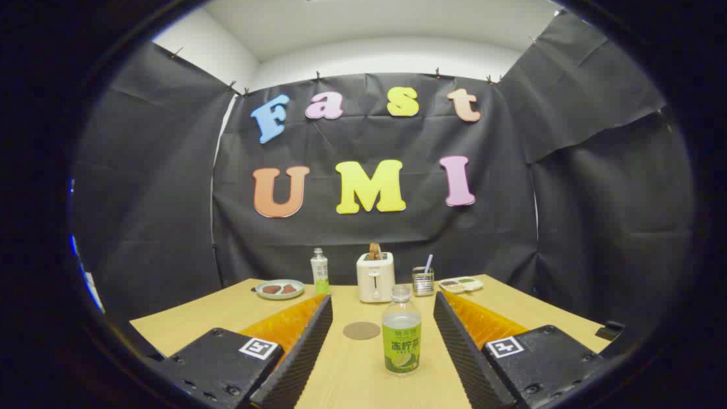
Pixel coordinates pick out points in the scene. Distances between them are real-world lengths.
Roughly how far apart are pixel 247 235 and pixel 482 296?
1.101 meters

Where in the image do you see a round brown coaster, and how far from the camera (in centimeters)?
[361,330], 42.5 centimeters

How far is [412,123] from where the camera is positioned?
3.350ft

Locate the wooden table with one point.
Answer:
(209, 311)

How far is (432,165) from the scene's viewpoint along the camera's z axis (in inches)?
39.03

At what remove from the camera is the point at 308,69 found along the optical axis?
128.2cm

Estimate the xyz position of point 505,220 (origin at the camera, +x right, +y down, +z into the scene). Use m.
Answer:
(0.710, 0.090, 0.882)

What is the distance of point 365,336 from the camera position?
0.394 meters

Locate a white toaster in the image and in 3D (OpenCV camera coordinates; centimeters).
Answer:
(375, 277), at (3.4, 26.1, 62.6)

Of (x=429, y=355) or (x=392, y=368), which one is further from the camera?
(x=429, y=355)

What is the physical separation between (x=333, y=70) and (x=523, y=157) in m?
1.435

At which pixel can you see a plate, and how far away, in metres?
(279,289), 0.697 metres

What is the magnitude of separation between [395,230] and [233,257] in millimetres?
899

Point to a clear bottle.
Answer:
(401, 331)

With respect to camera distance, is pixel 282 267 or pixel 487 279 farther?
pixel 282 267

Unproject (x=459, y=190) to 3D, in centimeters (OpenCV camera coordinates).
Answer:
(47.0, -8.4, 95.7)

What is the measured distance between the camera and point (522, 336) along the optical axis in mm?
53

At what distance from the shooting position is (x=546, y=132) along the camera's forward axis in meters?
0.697

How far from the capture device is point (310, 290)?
2.509ft

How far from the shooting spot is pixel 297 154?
107.2 centimetres

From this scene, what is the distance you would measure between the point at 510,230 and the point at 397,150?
74.8 centimetres

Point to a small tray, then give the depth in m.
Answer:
(461,284), 0.667 m

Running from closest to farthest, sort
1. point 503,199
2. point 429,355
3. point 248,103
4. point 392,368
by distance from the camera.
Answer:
point 392,368, point 429,355, point 503,199, point 248,103
